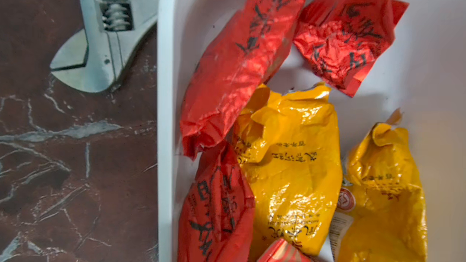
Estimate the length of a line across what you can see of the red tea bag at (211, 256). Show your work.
True size ≈ 2.9 cm
Opposite edges: (178, 254), (246, 260)
Size in the image = √((246 − 178)² + (260 − 254)²) = 68 px
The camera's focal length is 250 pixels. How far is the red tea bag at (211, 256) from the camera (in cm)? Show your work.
Depth = focal length × true size ÷ size in the image = 250 × 2.9 ÷ 68 = 10.7 cm
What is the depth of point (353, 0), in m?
0.124
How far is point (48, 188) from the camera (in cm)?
16.5
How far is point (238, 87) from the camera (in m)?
0.105
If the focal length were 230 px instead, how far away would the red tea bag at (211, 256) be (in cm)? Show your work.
Depth = focal length × true size ÷ size in the image = 230 × 2.9 ÷ 68 = 9.8 cm
